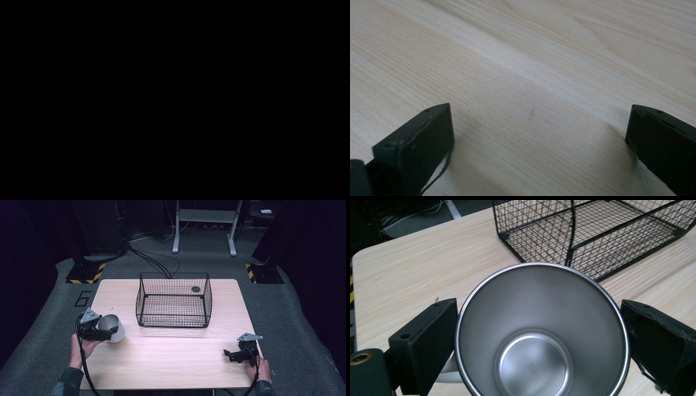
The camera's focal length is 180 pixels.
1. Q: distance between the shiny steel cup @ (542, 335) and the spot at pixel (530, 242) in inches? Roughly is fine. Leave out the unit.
11
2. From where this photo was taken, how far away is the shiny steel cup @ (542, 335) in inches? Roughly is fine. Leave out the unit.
5
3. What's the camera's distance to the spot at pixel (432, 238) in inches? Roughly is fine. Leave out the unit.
15
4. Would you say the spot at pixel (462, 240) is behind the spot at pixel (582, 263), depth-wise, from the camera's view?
Yes
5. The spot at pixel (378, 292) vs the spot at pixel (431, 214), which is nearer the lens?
spot at pixel (378, 292)
